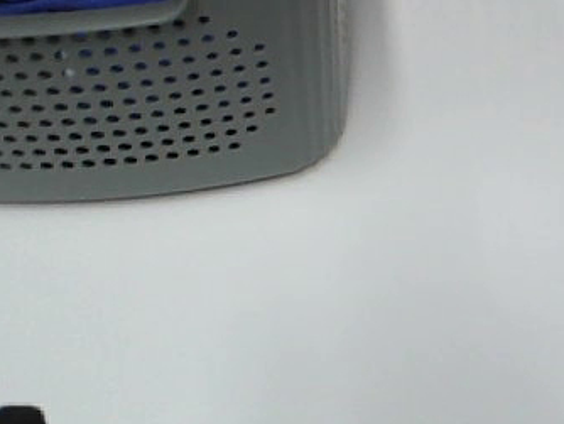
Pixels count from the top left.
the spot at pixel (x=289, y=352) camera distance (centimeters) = 39
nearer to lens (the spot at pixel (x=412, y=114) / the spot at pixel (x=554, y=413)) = spot at pixel (x=554, y=413)
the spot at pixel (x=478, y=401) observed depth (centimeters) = 36
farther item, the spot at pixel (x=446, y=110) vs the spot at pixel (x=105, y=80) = spot at pixel (x=446, y=110)
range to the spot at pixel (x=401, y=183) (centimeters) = 44
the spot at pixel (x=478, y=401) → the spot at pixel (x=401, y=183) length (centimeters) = 13
